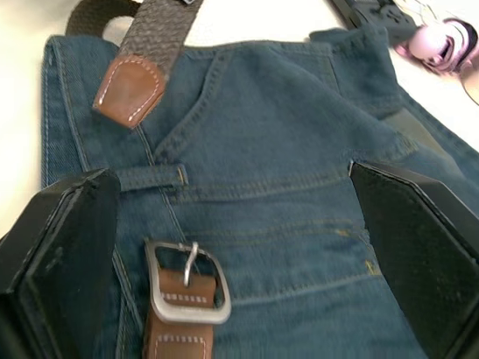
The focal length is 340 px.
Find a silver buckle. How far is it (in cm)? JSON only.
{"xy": [169, 313], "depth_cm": 15.8}
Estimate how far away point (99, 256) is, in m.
0.08
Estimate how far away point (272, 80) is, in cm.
31.2
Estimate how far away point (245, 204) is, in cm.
22.9
